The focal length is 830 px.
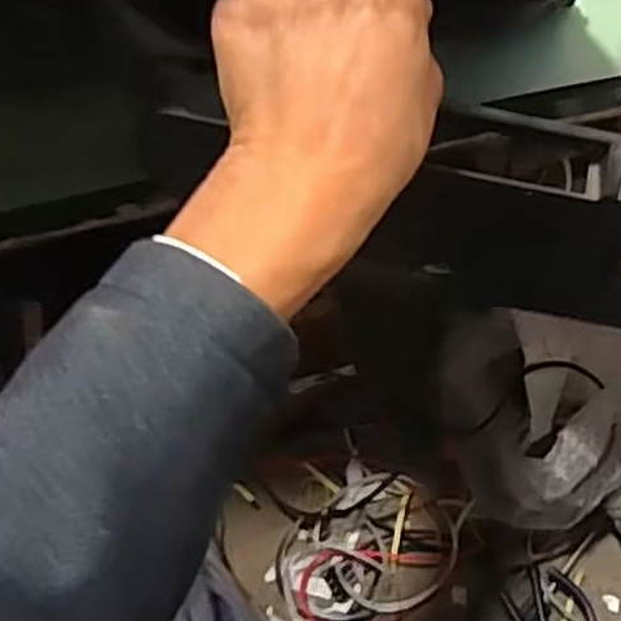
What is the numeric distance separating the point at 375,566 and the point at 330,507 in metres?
0.064

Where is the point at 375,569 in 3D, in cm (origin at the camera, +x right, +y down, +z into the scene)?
(6.2, 22.6, 78.1)

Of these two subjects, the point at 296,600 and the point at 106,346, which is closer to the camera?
the point at 106,346

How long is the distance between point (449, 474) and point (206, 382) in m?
0.545

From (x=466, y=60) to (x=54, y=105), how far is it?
0.290m

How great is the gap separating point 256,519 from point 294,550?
6.3 centimetres

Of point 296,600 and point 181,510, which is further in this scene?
point 296,600

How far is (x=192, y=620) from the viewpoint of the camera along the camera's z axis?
2.161 feet

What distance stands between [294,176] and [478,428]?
1.686 ft

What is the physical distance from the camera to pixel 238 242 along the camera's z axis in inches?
11.97

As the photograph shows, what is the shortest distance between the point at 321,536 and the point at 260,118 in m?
0.548

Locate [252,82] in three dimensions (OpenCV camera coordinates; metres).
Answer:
(-0.022, -0.087, 0.314)

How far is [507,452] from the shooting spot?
73.3cm

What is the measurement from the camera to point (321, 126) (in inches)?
11.98

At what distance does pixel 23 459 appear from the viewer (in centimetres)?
27.9

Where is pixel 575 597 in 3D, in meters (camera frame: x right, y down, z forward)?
(0.232, 0.246, 0.738)

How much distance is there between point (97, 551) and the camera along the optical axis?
27.6 cm

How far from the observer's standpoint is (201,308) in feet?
0.943

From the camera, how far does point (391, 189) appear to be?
313 mm

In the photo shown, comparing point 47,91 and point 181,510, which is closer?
point 181,510

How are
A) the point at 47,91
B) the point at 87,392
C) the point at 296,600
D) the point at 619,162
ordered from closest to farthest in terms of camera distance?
the point at 87,392 < the point at 619,162 < the point at 47,91 < the point at 296,600

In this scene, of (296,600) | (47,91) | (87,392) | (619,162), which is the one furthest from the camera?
(296,600)

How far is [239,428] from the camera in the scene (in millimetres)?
305
